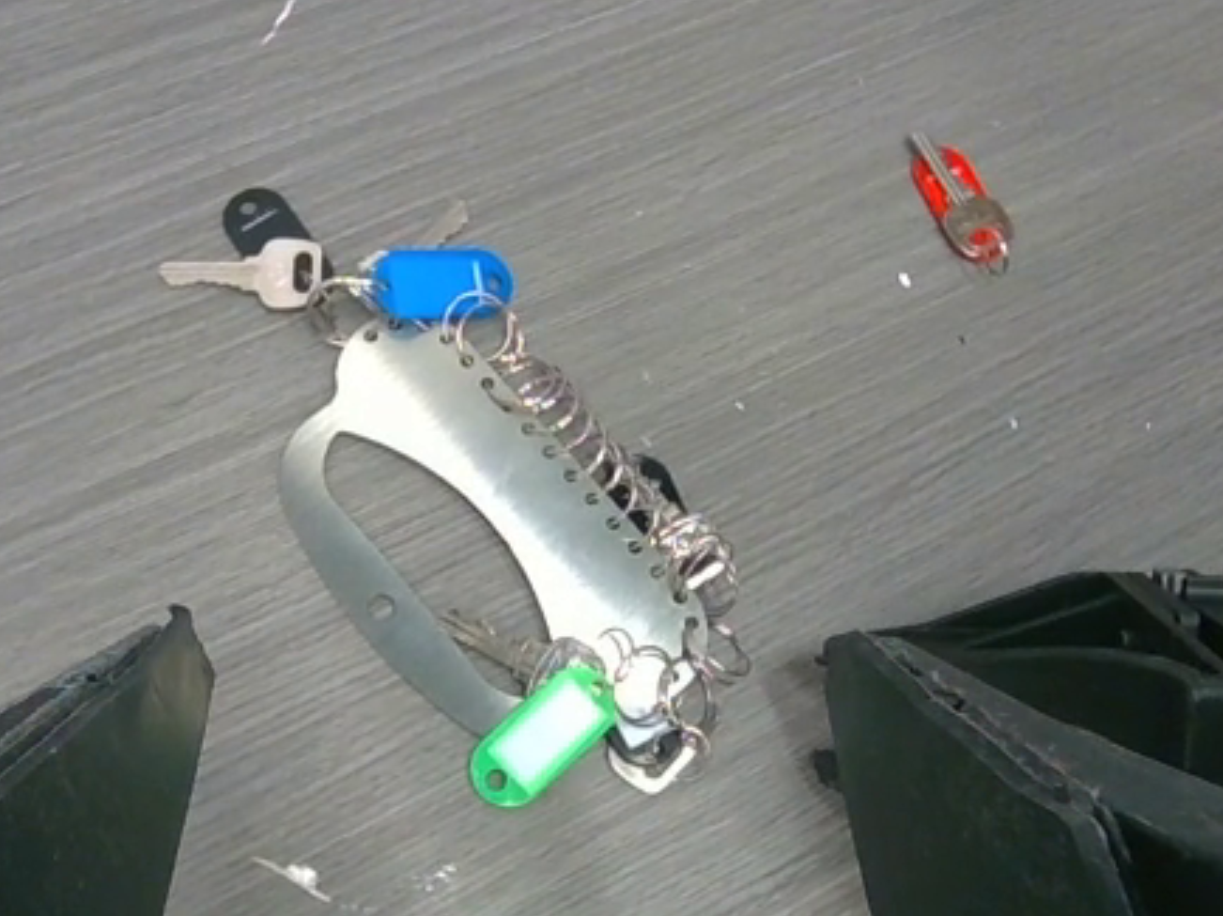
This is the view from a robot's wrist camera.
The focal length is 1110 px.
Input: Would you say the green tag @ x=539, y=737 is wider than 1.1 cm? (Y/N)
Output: Y.
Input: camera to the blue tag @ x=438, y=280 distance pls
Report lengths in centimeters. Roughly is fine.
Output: About 35 cm.
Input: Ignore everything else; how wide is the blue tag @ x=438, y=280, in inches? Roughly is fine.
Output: About 1 in.
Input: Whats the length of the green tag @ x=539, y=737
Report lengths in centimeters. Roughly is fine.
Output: About 5 cm.
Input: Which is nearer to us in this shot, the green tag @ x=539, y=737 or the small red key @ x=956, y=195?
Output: The green tag.
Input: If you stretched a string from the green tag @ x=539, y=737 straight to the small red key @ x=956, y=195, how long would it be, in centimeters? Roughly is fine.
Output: About 25 cm.
